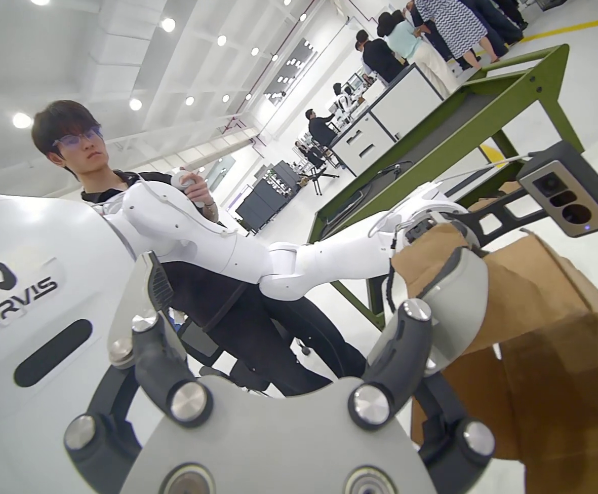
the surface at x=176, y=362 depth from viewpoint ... 0.07 metres
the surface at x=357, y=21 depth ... 4.80 metres
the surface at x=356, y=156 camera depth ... 1.58 metres
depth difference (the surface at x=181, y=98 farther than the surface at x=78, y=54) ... 1.67 metres
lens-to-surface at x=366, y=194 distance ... 0.81 metres
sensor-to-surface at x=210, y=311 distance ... 0.75 metres
